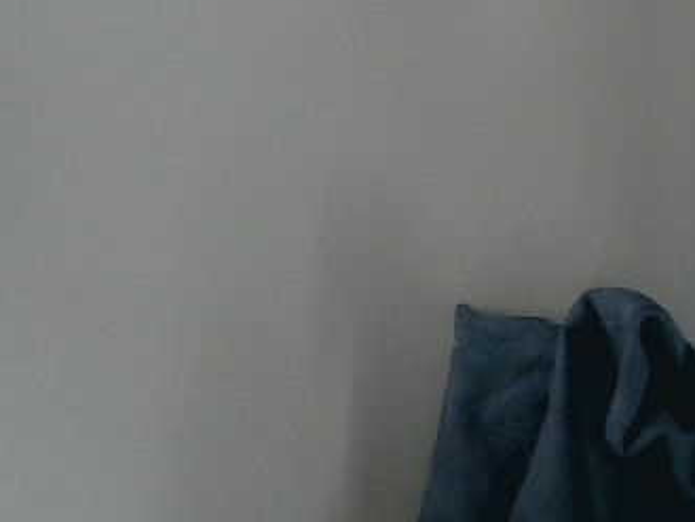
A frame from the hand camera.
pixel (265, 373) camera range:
282 mm
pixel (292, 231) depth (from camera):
292 mm
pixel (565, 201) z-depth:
296 mm
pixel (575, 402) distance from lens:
277 mm
